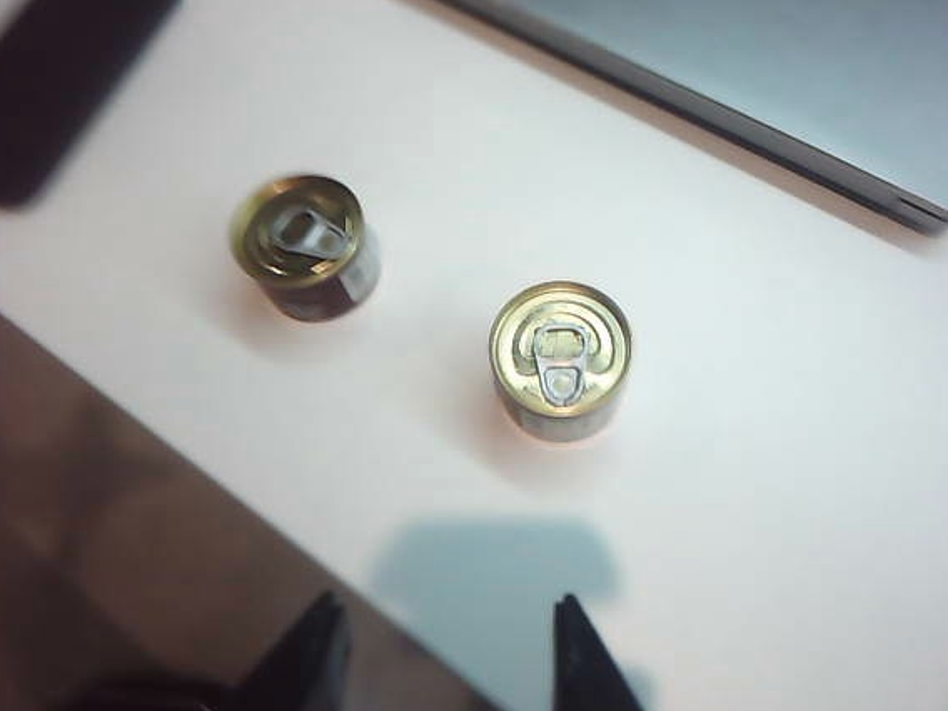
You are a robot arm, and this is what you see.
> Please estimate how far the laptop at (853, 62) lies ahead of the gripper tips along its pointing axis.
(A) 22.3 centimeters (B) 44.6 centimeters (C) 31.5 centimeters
C
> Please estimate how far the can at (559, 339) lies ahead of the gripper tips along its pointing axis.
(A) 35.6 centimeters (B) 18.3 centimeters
B
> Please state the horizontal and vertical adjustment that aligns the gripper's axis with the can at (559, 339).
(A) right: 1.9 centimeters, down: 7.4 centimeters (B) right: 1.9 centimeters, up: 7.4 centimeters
A
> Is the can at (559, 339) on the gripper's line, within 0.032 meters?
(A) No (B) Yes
A
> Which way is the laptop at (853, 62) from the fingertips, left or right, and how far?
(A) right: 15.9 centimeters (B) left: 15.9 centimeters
A
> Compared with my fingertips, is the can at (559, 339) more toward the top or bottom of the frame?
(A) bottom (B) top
B
